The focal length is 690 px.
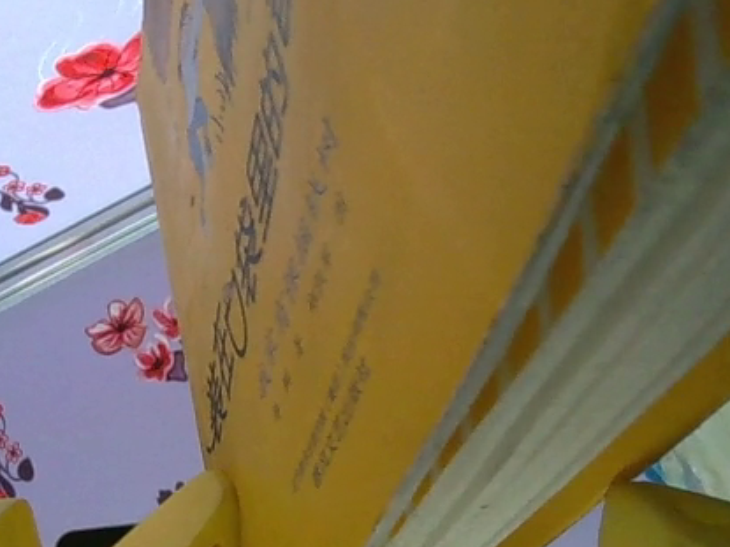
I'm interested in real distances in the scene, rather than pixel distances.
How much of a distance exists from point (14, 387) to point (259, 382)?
0.704 m

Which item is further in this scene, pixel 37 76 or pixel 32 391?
pixel 32 391

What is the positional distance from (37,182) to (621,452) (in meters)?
0.623

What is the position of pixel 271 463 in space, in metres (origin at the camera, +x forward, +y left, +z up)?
(0.107, 0.015, -0.030)

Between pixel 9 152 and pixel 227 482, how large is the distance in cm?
51.7

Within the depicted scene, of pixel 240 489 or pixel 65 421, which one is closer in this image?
pixel 240 489

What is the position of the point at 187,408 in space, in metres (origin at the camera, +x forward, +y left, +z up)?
(0.685, 0.180, -0.137)

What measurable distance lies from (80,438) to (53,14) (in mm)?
433

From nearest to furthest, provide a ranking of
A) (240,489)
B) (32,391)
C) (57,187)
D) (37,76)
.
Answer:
(240,489) < (37,76) < (57,187) < (32,391)

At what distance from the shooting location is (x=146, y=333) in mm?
706

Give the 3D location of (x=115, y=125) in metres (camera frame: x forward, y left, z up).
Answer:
(0.587, 0.222, 0.131)

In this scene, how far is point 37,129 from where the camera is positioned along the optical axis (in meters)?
0.541

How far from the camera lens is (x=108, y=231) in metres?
0.708

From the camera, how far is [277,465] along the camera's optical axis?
0.345ft

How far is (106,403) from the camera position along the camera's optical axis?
2.277 feet

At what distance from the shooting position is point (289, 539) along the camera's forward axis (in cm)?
10.3

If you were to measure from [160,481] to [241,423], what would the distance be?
0.606 metres

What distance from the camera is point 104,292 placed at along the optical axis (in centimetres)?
72.0

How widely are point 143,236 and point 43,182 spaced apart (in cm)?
14.0

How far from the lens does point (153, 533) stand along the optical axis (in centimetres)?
13.5

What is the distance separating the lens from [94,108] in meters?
0.552

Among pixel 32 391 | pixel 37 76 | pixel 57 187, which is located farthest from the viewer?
pixel 32 391
